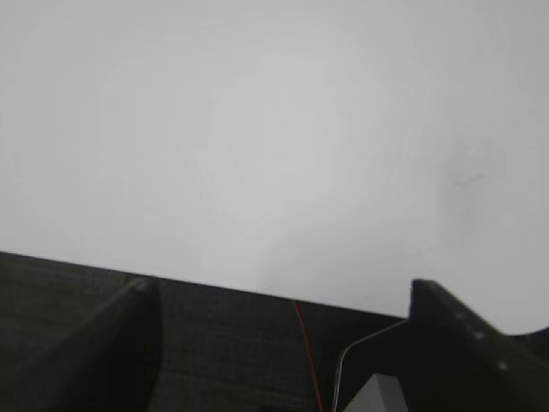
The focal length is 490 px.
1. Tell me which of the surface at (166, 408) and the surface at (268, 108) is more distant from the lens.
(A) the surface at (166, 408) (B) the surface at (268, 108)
A
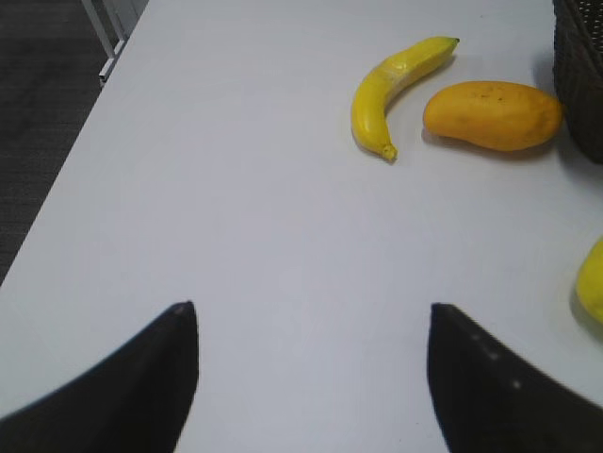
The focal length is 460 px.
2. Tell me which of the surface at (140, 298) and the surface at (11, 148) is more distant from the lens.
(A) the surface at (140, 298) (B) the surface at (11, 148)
B
